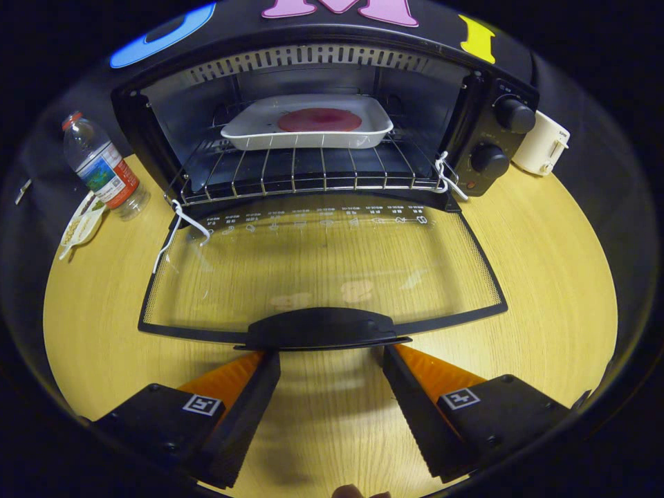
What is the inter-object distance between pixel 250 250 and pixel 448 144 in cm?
21.2

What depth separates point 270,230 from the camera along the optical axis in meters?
0.202

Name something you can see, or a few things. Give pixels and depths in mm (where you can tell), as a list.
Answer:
- plastic water bottle [102, 169]
- white appliance [541, 144]
- black toaster oven [490, 131]: 133 mm
- light wrapper [81, 225]
- wire rack [296, 176]
- white tray [310, 135]

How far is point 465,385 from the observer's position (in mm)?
71

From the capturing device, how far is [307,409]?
4.58 inches

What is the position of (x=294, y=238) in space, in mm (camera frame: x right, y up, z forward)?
(-34, 10, 197)

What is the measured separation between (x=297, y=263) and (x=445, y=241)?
0.462ft

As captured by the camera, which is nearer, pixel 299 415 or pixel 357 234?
pixel 299 415

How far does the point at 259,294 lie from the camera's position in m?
0.166

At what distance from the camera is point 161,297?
0.157 m

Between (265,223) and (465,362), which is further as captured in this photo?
(265,223)

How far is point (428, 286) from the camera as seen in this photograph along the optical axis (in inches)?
6.63

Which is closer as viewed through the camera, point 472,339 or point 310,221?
point 472,339

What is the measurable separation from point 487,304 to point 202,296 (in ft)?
0.813

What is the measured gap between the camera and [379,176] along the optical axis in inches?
7.26

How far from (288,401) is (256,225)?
179 millimetres

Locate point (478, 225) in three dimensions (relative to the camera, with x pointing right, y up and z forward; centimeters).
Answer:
(16.4, 3.0, 21.0)

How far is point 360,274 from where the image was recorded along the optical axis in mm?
177
